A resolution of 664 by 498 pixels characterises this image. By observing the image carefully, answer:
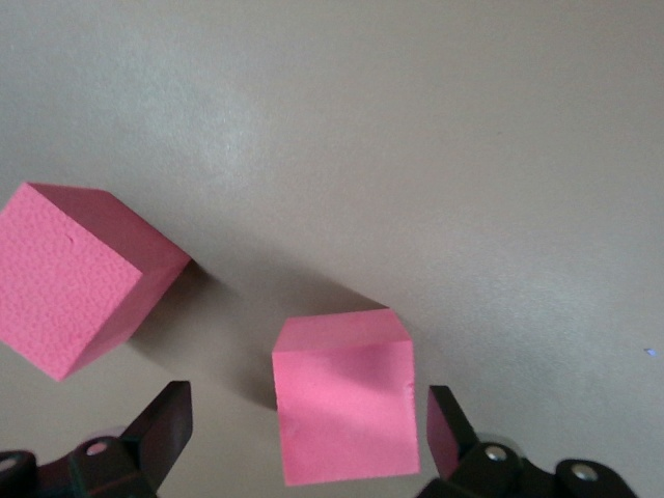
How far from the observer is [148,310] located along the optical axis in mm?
214

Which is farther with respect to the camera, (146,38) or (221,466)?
(221,466)

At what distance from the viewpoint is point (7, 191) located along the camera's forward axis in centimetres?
21.5

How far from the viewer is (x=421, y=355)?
230mm

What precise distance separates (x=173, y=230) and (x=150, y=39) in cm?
10.1

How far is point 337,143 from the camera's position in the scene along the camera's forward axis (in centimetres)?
21.8

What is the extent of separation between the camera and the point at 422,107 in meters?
0.217

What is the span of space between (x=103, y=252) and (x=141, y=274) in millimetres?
18

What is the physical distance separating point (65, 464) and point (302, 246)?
0.143 metres

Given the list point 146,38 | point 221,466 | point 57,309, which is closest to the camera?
point 57,309

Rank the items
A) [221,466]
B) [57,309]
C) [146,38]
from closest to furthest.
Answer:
[57,309], [146,38], [221,466]

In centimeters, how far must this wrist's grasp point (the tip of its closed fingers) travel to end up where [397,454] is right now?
4.6

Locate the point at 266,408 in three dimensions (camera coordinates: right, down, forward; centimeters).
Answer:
(-4.0, 8.9, 23.1)

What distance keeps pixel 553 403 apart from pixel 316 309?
15.0 centimetres

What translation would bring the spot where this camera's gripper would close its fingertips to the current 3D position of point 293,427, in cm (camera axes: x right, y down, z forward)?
(-0.8, 1.2, 0.7)

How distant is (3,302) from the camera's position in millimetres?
162

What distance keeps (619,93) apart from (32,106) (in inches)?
12.52

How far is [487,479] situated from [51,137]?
25.1cm

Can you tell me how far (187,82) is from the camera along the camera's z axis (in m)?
0.213

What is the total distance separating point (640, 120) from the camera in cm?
22.1

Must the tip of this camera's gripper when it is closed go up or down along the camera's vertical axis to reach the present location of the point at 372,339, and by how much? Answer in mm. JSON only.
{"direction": "up", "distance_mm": 25}

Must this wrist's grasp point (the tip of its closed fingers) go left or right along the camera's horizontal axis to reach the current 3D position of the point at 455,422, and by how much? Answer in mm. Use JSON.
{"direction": "right", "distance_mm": 47}

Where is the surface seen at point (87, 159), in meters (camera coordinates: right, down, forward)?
(-0.133, -0.051, 0.215)

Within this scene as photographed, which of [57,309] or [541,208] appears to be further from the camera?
[541,208]

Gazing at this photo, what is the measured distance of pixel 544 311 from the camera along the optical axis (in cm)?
23.0

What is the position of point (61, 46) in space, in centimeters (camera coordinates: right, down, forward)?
(-14.4, -10.9, 20.9)
